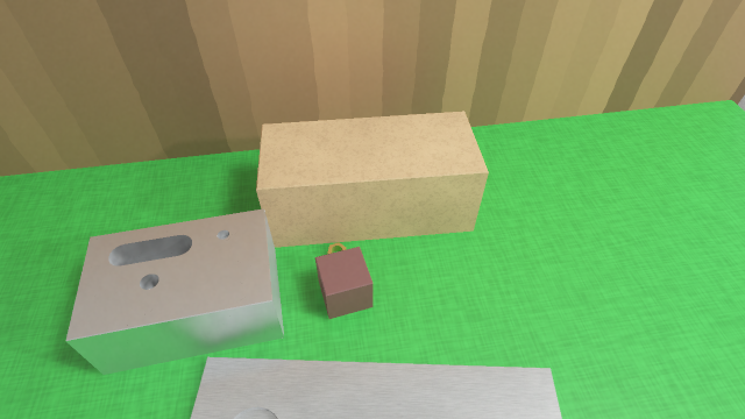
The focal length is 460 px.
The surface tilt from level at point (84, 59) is 90°.
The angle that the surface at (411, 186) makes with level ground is 90°.
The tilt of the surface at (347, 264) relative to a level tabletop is 0°.
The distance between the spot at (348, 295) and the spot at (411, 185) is 9 centimeters.
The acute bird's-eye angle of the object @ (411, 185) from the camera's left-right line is 6°.
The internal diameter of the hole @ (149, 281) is 1 centimeter.
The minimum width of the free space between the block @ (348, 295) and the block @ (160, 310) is 3 centimeters.
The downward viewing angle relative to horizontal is 48°.
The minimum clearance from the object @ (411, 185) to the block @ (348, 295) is 3 centimeters.
